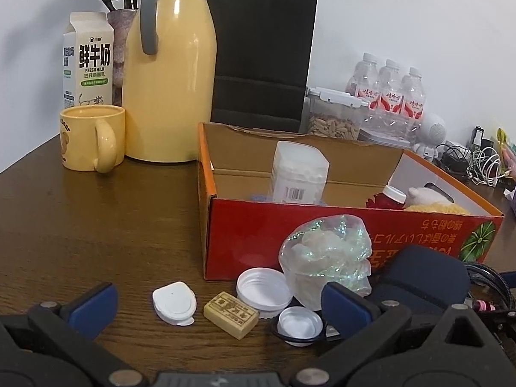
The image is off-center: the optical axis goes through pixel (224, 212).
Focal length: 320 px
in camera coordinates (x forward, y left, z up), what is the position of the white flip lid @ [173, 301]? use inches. (7.9, 1.2, -2.4)
